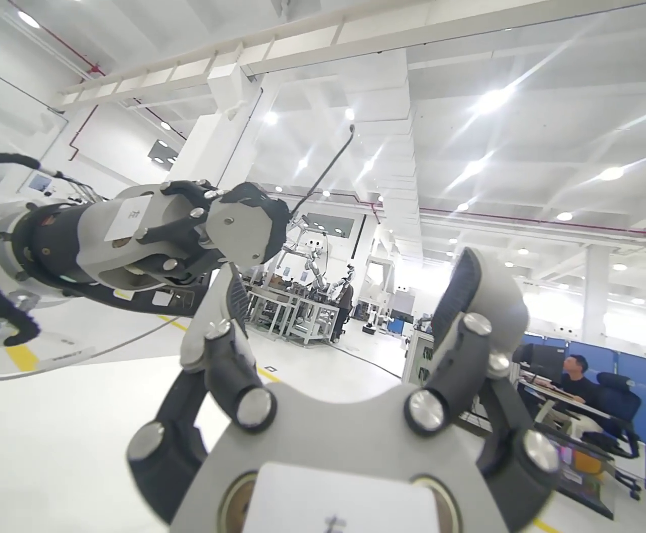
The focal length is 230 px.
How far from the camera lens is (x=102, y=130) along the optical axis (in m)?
5.18

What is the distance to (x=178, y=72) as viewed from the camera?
3.79 m

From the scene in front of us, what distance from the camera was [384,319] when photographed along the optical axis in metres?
6.55

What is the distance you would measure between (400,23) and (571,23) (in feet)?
5.63

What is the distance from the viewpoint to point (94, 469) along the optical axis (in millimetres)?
309

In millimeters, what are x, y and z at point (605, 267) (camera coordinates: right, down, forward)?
(5123, 347, 4380)

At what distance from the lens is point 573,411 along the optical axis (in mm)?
2228

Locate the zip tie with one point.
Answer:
[333,162]

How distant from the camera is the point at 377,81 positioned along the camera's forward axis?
2989 mm

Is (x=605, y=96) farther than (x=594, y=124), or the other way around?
(x=594, y=124)

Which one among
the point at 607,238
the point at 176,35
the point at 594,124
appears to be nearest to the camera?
the point at 594,124

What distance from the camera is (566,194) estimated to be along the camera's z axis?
13.071ft

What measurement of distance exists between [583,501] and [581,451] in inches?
13.85

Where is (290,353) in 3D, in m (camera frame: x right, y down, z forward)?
(-0.773, 1.544, 3.338)

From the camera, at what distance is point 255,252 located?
164 millimetres

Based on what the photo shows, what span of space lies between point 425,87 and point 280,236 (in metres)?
3.96

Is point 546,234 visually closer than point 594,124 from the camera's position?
No

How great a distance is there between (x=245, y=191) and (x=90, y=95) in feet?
25.21
